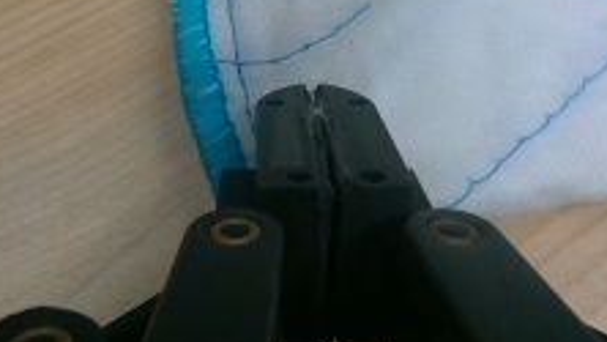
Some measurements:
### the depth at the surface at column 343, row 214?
7.9 centimeters

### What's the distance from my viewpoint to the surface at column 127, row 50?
12.2 centimeters

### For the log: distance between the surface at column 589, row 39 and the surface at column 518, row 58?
1.7 centimeters

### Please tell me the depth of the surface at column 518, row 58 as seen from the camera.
12.6 centimeters

